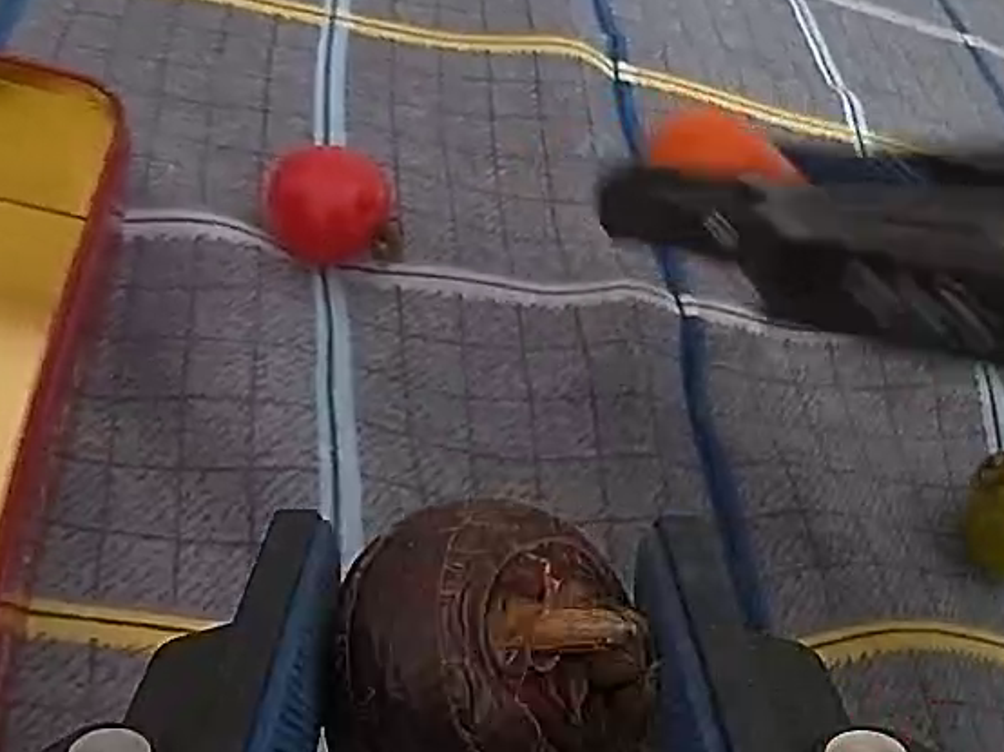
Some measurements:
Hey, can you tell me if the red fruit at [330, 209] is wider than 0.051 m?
no
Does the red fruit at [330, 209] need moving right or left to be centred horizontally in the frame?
right
